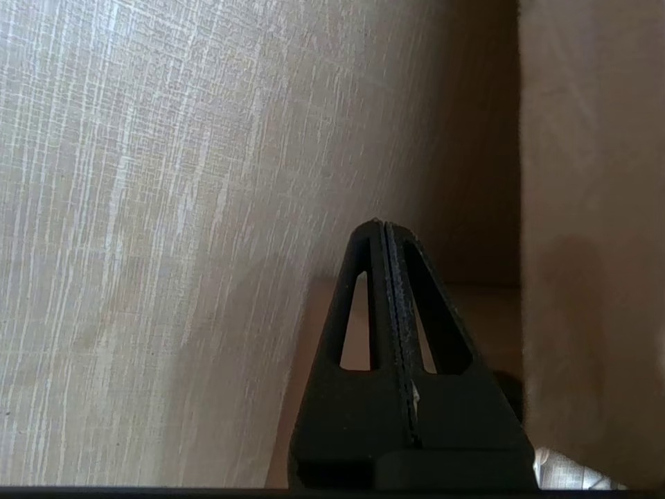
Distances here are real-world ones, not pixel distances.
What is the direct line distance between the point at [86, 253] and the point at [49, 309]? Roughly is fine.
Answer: 0.03 meters.
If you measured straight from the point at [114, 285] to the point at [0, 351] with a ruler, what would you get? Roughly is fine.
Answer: 0.05 meters.
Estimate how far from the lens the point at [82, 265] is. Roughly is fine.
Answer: 0.20 meters.
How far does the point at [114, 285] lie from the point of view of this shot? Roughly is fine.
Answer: 0.21 meters.
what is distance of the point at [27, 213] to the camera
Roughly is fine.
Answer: 0.19 meters.
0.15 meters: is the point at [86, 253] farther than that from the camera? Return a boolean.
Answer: True
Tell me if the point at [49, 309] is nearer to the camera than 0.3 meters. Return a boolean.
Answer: True
